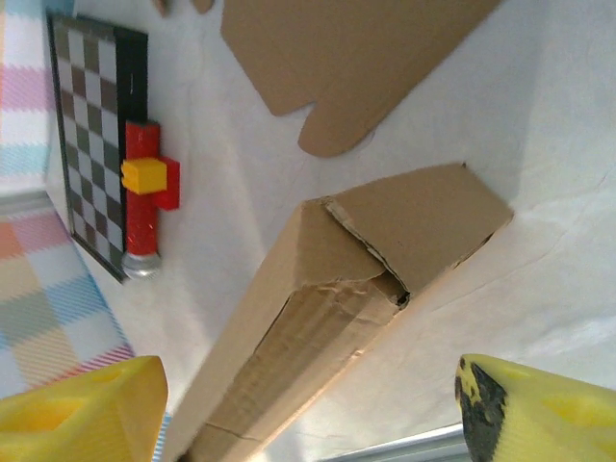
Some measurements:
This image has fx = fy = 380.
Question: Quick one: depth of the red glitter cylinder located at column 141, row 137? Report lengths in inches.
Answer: I'd estimate 18.2 in.

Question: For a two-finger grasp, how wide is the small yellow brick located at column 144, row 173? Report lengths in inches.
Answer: 2.0 in, roughly.

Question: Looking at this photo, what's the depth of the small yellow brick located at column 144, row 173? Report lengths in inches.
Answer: Approximately 17.5 in.

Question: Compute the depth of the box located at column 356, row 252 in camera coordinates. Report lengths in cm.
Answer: Looks like 14.2 cm.

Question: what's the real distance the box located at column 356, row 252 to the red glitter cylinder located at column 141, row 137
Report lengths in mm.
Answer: I'd say 406 mm.

